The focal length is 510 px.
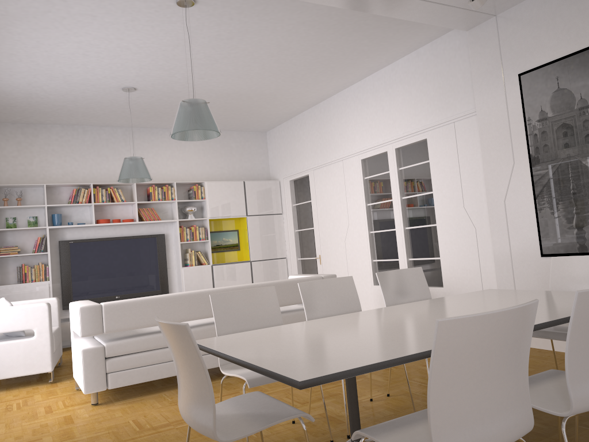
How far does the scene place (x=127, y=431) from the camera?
11.7ft

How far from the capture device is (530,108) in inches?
191

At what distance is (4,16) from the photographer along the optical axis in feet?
15.2

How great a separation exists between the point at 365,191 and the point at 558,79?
3.29 m

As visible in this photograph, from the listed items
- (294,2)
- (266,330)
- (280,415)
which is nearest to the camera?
(280,415)

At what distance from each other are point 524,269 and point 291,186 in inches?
199

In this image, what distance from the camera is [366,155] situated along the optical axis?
738cm

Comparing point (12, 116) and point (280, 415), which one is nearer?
point (280, 415)

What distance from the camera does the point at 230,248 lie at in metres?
9.38

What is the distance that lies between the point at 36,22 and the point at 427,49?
169 inches

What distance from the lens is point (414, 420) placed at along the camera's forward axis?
1.96 metres

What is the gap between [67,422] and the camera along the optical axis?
394cm

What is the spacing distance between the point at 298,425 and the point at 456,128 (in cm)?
390

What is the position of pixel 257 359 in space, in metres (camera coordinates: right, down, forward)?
(-0.16, 0.63, 2.15)

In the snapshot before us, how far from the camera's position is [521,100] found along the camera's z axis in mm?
4939

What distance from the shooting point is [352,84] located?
7546 millimetres

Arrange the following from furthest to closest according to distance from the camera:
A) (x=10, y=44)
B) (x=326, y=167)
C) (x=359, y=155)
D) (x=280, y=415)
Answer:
1. (x=326, y=167)
2. (x=359, y=155)
3. (x=10, y=44)
4. (x=280, y=415)

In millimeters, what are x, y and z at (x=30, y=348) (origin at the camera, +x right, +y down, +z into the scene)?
(-2717, 1420, 5243)

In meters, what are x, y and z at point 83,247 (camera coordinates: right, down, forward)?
(-3.35, 0.59, 8.10)

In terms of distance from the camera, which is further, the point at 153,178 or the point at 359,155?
the point at 153,178

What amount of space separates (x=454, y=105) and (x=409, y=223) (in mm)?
1640

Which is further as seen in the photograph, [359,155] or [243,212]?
[243,212]

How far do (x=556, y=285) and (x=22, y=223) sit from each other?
7.31 meters
